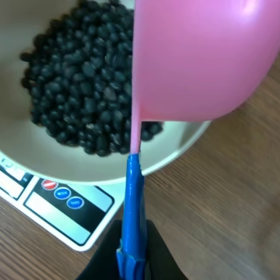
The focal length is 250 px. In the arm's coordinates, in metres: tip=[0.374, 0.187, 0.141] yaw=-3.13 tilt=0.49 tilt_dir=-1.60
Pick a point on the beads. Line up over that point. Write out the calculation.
Beads: at (81, 85)
Where the gripper would land: (130, 184)
Gap right in the image ≈ -0.037 m
Gap up in the image ≈ 0.080 m
Image right, in the arm's axes = (cos(yaw), sin(yaw)) = (cos(-3.13), sin(-3.13)) = (-1.000, -0.012)
Image up, in the arm's axes = (-sin(yaw), cos(yaw)) = (0.012, -1.000)
Move = gap right × image right + gap up × image up = -0.037 × (-1.000, -0.012) + 0.080 × (0.012, -1.000) = (0.038, -0.080) m
New position = tip + move = (0.374, 0.187) + (0.038, -0.080) = (0.412, 0.107) m
Length of the move = √(0.038² + (-0.080)²) = 0.089 m
Lined up to begin with (within 0.02 m)? 0.089 ≥ 0.02, so no
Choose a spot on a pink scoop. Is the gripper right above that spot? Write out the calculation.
Pink scoop: at (199, 57)
Where the gripper would land: (130, 184)
Gap right in the image ≈ 0.020 m
Gap up in the image ≈ 0.059 m
Image right, in the arm's axes = (cos(yaw), sin(yaw)) = (cos(-3.13), sin(-3.13)) = (-1.000, -0.012)
Image up, in the arm's axes = (-sin(yaw), cos(yaw)) = (0.012, -1.000)
Move = gap right × image right + gap up × image up = 0.020 × (-1.000, -0.012) + 0.059 × (0.012, -1.000) = (-0.019, -0.059) m
New position = tip + move = (0.374, 0.187) + (-0.019, -0.059) = (0.355, 0.128) m
Length of the move = √((-0.019)² + (-0.059)²) = 0.062 m
Lined up (within 0.02 m)? 0.062 ≥ 0.02, so no
